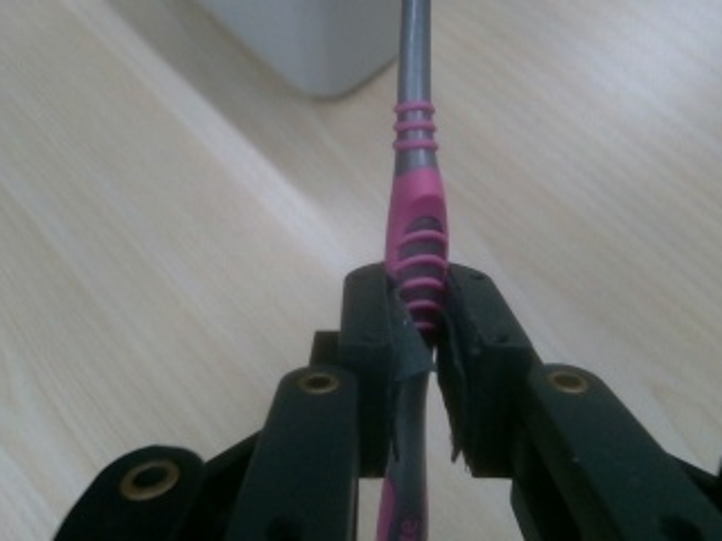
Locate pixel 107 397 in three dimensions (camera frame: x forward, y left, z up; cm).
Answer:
(19.8, 10.2, -5.2)

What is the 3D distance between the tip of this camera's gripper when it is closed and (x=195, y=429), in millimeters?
126

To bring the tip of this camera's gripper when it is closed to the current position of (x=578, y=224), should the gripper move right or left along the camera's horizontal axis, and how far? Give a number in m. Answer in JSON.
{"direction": "right", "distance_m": 0.092}

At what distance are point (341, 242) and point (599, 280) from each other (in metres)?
0.12

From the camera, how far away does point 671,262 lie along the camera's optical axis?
221 mm

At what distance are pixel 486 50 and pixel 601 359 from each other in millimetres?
169

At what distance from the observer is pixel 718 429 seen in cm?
19.6

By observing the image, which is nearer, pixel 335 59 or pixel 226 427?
pixel 226 427

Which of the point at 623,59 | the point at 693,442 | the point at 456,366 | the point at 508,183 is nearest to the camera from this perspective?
the point at 456,366

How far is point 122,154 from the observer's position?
0.24 meters

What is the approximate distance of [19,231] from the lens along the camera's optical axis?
222mm

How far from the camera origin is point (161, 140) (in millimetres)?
239

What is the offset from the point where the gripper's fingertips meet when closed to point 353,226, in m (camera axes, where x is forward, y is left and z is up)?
(0.113, 0.014, 0.027)

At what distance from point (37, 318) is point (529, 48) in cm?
27.4

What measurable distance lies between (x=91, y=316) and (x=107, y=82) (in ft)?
0.41

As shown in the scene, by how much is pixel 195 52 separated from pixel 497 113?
0.528 feet

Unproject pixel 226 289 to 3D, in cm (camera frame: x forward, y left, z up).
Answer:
(21.4, 5.8, -0.8)

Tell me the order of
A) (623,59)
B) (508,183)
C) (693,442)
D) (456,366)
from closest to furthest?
(456,366) → (693,442) → (508,183) → (623,59)

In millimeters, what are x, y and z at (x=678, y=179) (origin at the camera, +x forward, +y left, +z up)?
(236, -155, 45)

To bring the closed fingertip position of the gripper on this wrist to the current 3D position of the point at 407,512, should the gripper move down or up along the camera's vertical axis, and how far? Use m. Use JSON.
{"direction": "down", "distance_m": 0.039}

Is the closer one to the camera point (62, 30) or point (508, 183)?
point (508, 183)

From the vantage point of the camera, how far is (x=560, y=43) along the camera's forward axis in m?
0.26

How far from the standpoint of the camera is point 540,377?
7.1cm

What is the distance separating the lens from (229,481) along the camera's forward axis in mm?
64

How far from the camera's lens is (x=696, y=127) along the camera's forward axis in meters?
0.25

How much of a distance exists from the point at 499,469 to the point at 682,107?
0.26 meters

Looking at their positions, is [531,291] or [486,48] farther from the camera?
[486,48]
